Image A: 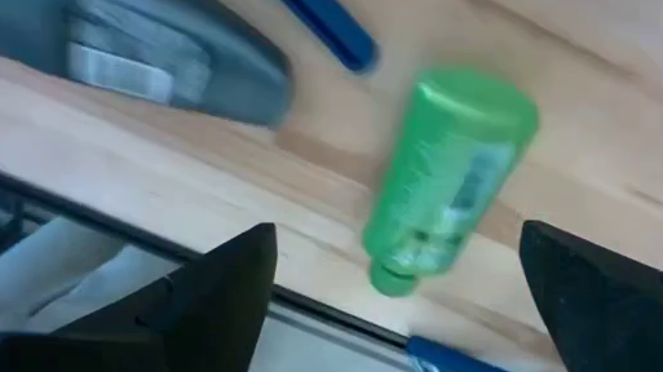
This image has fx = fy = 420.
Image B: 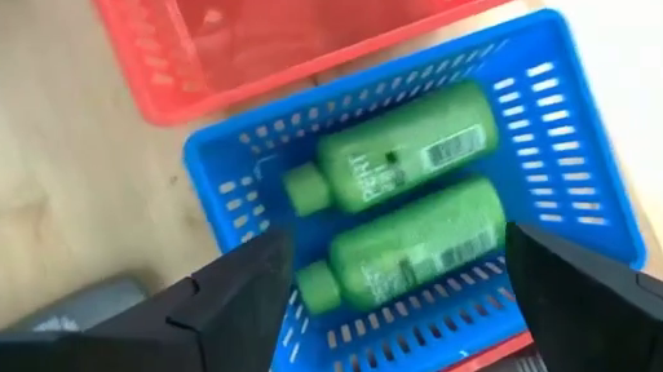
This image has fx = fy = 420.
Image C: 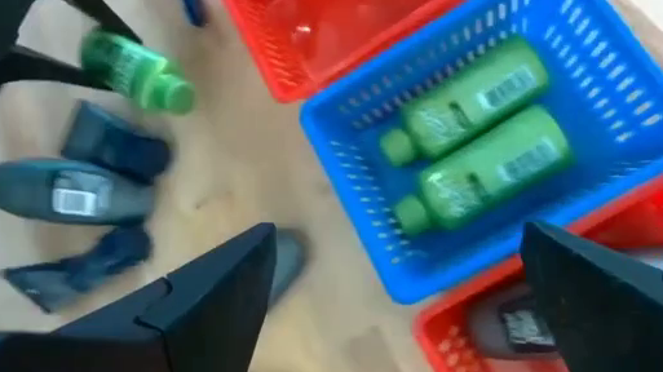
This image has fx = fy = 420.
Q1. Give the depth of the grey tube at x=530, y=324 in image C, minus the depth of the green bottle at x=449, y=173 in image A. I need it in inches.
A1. 2.7

